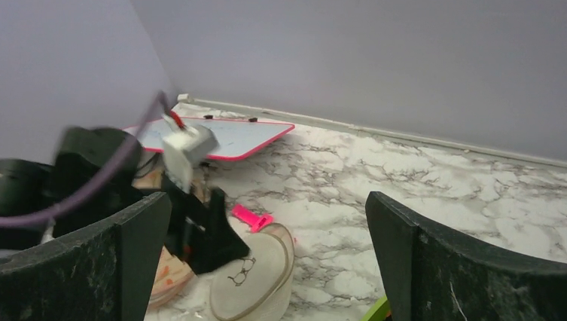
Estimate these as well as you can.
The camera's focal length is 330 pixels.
Input: Depth reading at the spot at (324, 182)? In mm, please. Just the number.
Output: 735
Input: Depth reading at the spot at (38, 71)? In mm, please. Just the number.
Output: 733
Input: Depth reading at the spot at (317, 4)? In mm, please. Just the number.
Output: 669
Input: Depth reading at the spot at (100, 188)? In mm, please. Just the number.
Output: 278
Input: Depth reading at the spot at (292, 212)? In mm, please. Just the number.
Output: 697
Input: Depth reading at the spot at (425, 122)? In mm, please. Just the number.
Output: 758
Input: Along the viewing direction, how far away is the spot at (527, 32)? In mm, please. Just the number.
Output: 542
Input: The spot at (317, 4) is how far from the spot at (100, 188)? In mm, please. Just the number.
Output: 570
